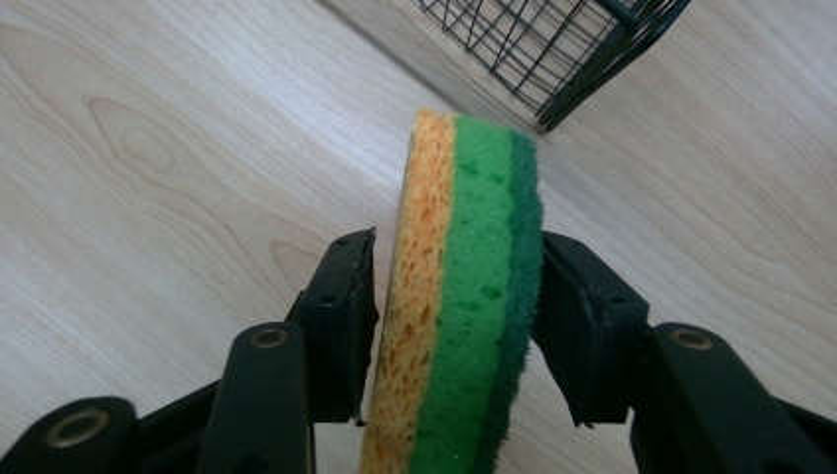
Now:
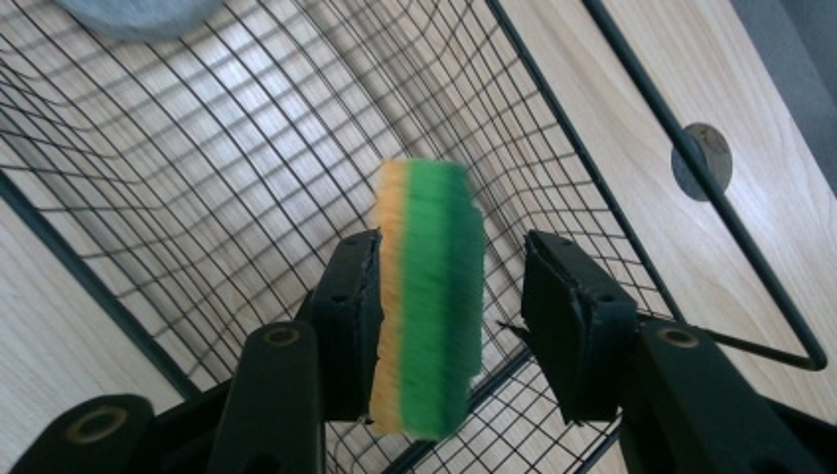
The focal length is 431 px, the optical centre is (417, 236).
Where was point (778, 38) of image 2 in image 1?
out of view
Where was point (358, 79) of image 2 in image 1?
out of view
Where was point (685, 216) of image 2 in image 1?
out of view
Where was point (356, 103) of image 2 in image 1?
out of view
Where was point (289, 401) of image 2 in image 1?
on the gripper
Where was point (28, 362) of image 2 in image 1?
[191, 39]
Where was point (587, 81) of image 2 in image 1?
out of view
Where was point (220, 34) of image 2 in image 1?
out of view
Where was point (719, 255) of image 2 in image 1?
out of view
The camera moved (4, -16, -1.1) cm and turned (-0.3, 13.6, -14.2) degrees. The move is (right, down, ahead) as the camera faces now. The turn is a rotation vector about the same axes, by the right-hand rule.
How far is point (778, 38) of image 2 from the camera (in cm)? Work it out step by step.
In image 1: out of view, so can't triangulate
Depth by eye ≈ 112.0 cm
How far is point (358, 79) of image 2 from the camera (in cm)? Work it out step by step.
In image 1: out of view, so can't triangulate
Depth by eye ≈ 20.4 cm
